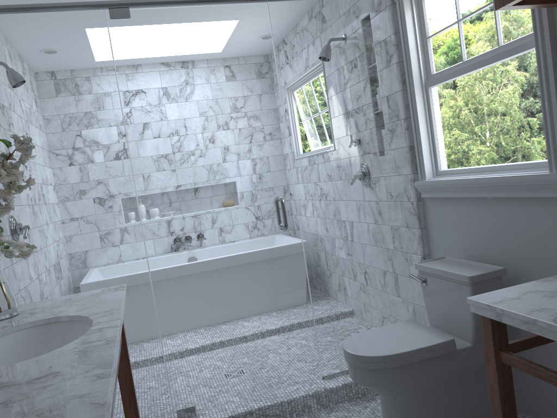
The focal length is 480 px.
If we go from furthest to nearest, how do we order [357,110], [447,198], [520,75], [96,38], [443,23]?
[443,23], [520,75], [96,38], [357,110], [447,198]

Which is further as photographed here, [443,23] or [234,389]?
[443,23]

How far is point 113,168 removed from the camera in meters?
6.60

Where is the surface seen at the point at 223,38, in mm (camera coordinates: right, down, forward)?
(-824, -2570, 7269)

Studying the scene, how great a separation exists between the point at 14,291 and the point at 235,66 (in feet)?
15.0

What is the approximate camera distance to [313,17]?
7.03 meters

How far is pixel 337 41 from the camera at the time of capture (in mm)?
6652

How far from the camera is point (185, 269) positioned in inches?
216

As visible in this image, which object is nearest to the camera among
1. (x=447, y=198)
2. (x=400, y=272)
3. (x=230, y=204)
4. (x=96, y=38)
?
(x=447, y=198)

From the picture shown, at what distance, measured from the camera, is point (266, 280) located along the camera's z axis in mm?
5698

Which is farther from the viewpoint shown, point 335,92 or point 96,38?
point 96,38

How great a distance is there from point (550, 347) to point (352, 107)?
15.0 feet

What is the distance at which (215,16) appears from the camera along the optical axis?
6706mm

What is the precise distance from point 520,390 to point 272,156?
5.21 meters

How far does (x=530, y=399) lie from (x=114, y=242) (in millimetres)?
5232

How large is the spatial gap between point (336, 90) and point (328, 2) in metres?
1.45

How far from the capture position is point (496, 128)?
42.9 feet

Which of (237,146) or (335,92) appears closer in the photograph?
(335,92)

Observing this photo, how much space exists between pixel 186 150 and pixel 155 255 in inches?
61.5

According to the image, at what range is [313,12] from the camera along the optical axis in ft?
23.1

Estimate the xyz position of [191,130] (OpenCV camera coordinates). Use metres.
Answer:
(-1.25, -1.13, 6.95)

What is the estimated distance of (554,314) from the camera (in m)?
1.39

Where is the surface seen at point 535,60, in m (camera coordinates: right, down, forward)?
(6.67, -3.86, 12.51)
